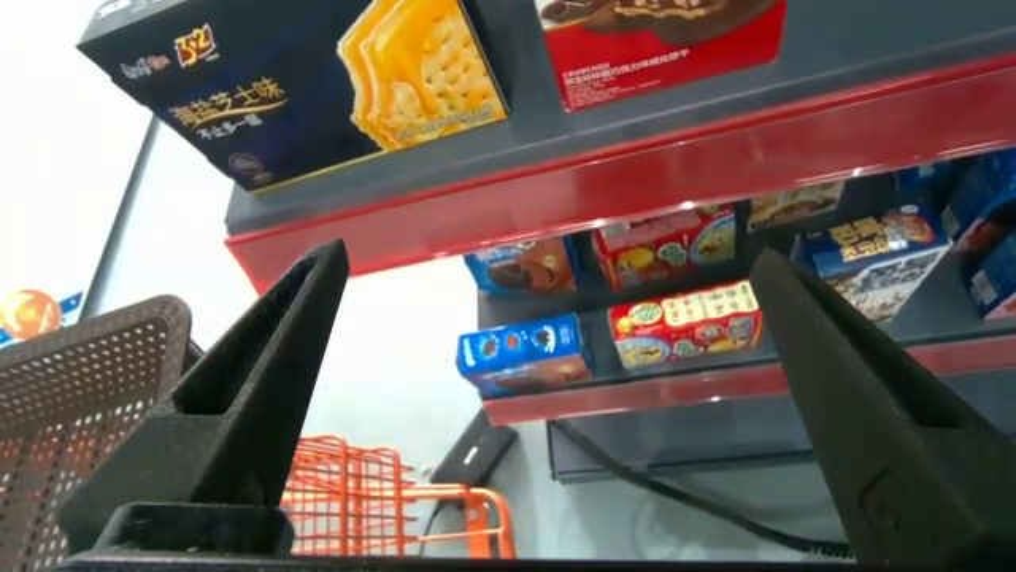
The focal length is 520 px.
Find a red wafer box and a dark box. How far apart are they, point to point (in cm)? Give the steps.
Red wafer box: pixel (632, 46), depth ~ 21.6 cm
Dark box: pixel (302, 86), depth ~ 23.7 cm
Gap across the image ~ 14.6 cm
Depth gap = 23.7 - 21.6 = 2.1 cm
Straight-line distance = sqrt(gap across the image**2 + depth gap**2) = sqrt(14.6**2 + 2.1**2) = 14.8 cm
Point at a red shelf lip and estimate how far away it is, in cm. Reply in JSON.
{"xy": [894, 124], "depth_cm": 21.9}
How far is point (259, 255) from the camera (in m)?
0.296
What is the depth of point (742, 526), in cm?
91.2
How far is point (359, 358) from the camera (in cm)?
133.4
